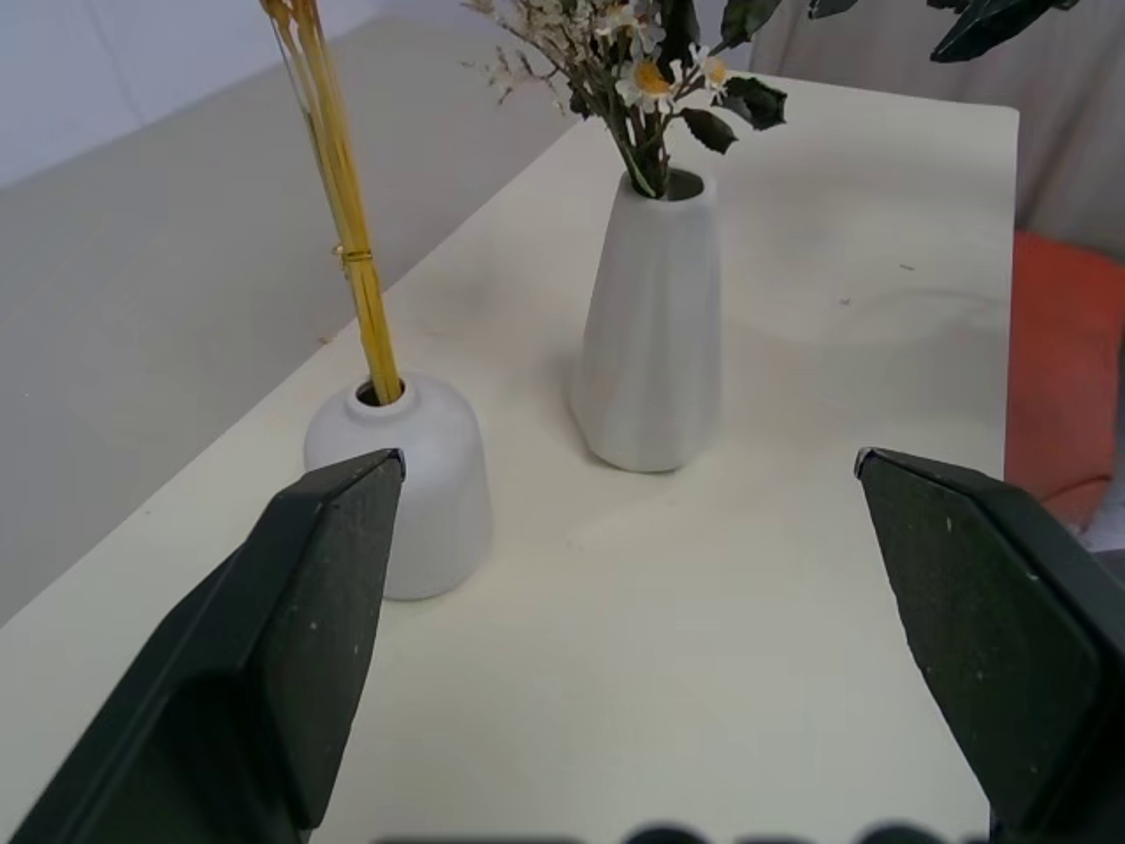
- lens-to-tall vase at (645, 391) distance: 31.6 centimeters
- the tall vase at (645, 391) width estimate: 5.9 centimeters
